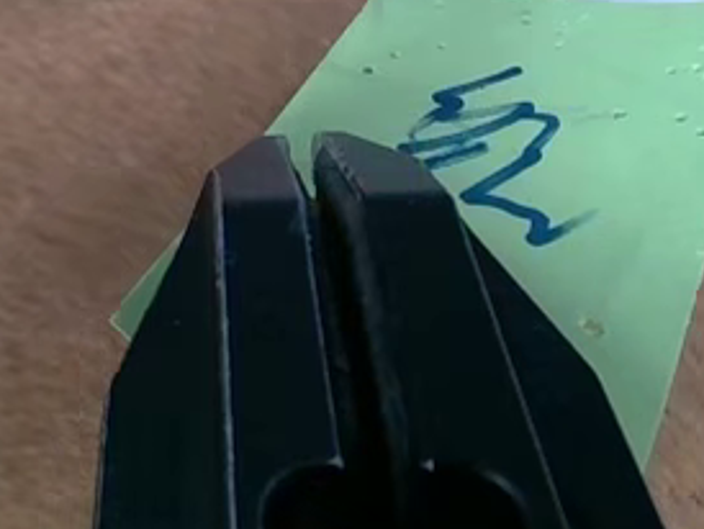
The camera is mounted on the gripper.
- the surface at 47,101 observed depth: 8.7 inches.
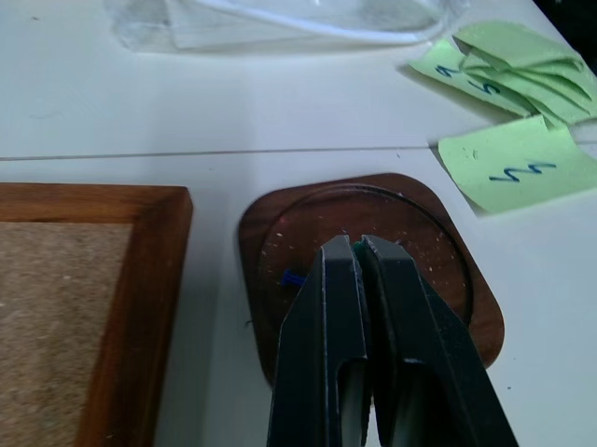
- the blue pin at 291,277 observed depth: 5.8 inches.
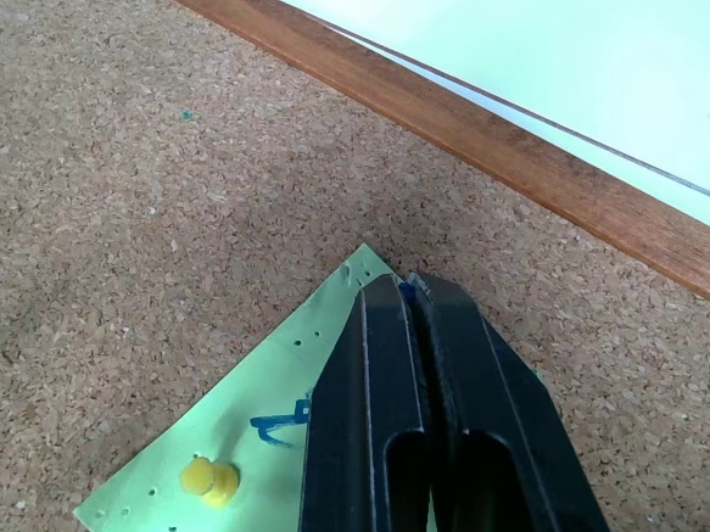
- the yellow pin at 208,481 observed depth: 3.5 inches.
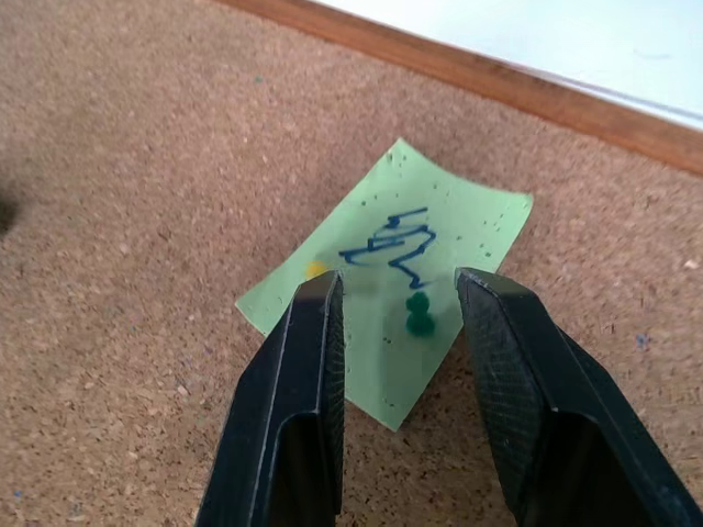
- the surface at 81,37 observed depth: 7.8 inches.
